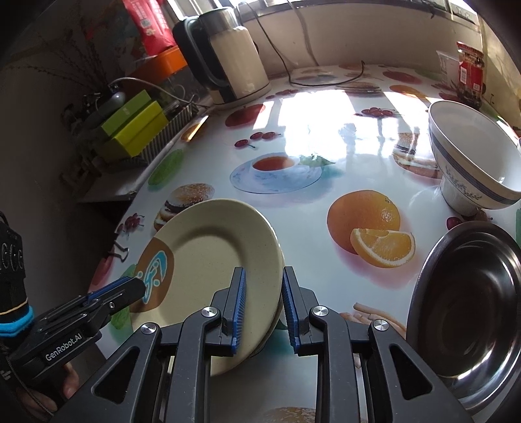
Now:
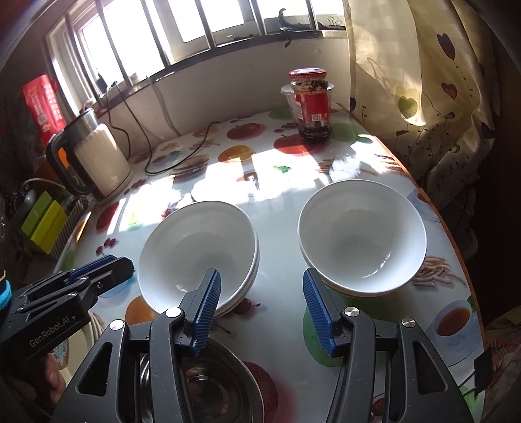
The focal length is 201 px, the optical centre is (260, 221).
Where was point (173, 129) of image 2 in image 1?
[312, 58]
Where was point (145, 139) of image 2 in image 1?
[279, 60]
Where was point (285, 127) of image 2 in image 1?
[439, 86]
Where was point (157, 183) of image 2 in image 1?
[321, 92]
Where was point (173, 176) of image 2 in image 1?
[342, 90]
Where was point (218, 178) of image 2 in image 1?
[407, 104]
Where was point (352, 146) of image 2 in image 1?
[498, 123]
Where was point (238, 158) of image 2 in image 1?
[414, 95]
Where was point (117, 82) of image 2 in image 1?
[248, 1]
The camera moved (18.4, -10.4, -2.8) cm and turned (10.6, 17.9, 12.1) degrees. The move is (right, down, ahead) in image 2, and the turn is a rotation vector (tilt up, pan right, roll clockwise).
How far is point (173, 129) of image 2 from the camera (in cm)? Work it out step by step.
In image 1: (312, 58)
Lens distortion: too large to triangulate
Estimated depth: about 54.0 cm
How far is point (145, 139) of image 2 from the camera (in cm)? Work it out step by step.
In image 1: (279, 60)
Lens distortion: too large to triangulate
Estimated depth: about 53.9 cm
